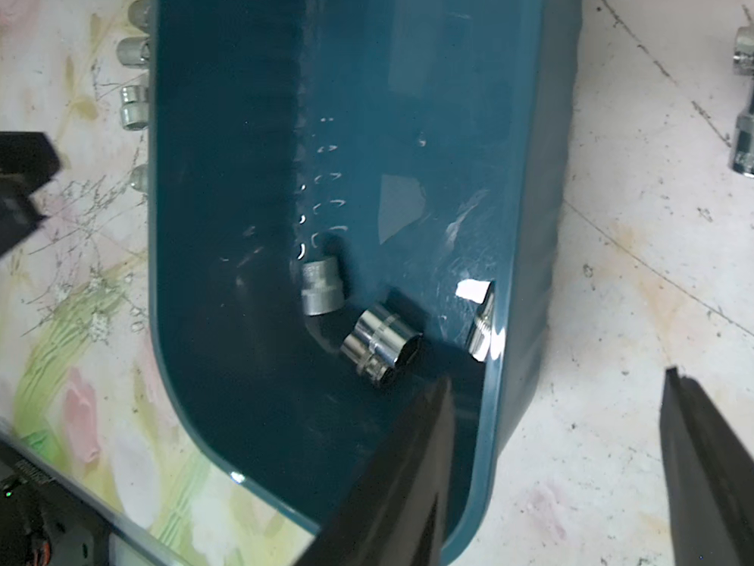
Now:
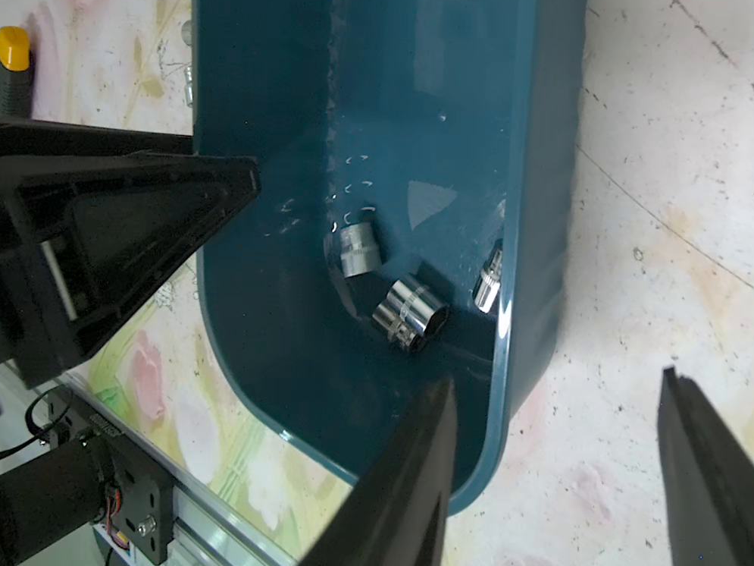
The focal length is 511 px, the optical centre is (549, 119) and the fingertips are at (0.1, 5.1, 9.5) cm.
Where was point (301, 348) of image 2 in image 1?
[264, 380]
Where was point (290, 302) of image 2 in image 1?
[255, 330]
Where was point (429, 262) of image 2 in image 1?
[400, 290]
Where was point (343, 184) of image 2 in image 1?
[311, 204]
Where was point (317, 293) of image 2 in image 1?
[283, 322]
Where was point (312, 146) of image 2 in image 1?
[279, 166]
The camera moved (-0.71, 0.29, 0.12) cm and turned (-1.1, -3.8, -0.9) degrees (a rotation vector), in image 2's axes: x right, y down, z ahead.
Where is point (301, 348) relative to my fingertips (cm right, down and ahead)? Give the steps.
Match in image 1: (264, 380)
Lens distortion: small
With the camera's turn undone = (264, 380) rotated by (1.1, 3.8, 0.9) degrees = (306, 355)
Disparity in y = 355 - 348 = 7 px, too small to triangulate
Depth by eye ≈ 24.2 cm
Right of the camera ≈ -11.8 cm
Down from the camera ≈ 10.1 cm
Offset = (right, down, depth) - fingertips = (-11.8, 10.1, 24.2) - (0.1, 5.1, 9.5) = (-11.9, 5.0, 14.7) cm
Between the fingers? no
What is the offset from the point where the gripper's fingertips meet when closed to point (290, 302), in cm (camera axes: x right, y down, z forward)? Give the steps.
Match in image 1: (255, 330)
Lens distortion: small
With the camera's turn undone = (255, 330) rotated by (1.1, 3.8, 0.9) degrees = (297, 307)
Disparity in x = 297 - 290 = 7 px, too small to triangulate
Depth by eye ≈ 24.9 cm
Right of the camera ≈ -12.7 cm
Down from the camera ≈ 8.3 cm
Offset = (right, down, depth) - fingertips = (-12.7, 8.3, 24.9) - (0.1, 5.1, 9.5) = (-12.8, 3.2, 15.4) cm
Between the fingers? no
